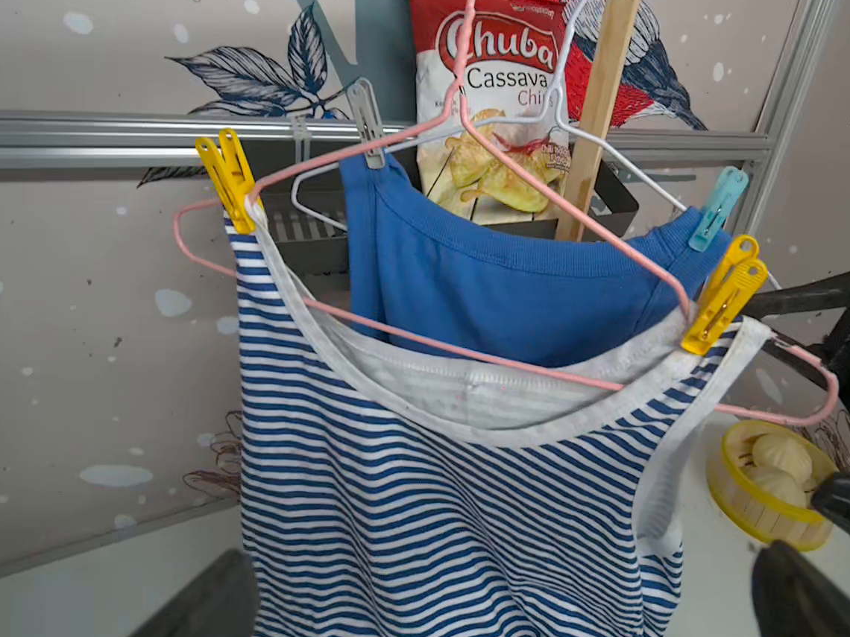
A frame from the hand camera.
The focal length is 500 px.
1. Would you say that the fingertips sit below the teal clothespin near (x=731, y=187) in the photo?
yes
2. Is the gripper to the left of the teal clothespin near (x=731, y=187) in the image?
yes
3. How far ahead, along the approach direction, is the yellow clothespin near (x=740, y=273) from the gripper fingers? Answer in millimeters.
139
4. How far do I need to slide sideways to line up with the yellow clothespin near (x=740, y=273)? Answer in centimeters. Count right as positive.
10.9
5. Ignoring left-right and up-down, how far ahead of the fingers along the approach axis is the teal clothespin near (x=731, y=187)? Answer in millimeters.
259
